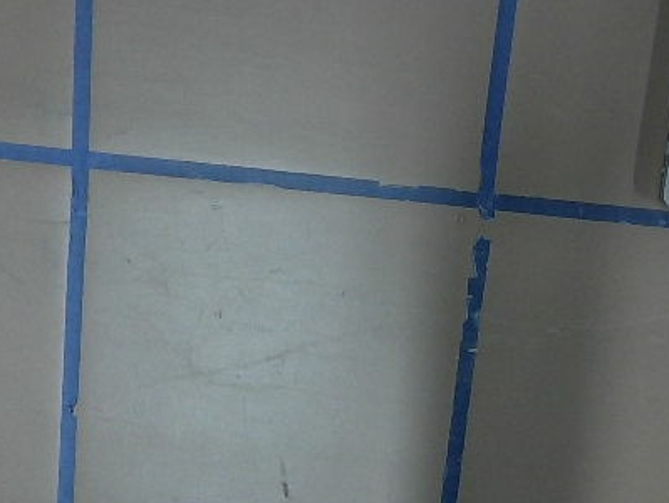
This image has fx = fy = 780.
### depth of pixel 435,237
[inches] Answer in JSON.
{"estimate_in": 18.0}

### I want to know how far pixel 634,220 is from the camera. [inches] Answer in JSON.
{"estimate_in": 17.6}

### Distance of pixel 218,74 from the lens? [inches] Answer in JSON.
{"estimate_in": 17.7}

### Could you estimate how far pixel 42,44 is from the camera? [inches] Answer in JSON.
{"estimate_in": 17.9}

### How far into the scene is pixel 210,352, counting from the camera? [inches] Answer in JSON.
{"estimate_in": 18.9}

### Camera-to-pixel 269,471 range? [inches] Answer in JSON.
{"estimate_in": 19.4}

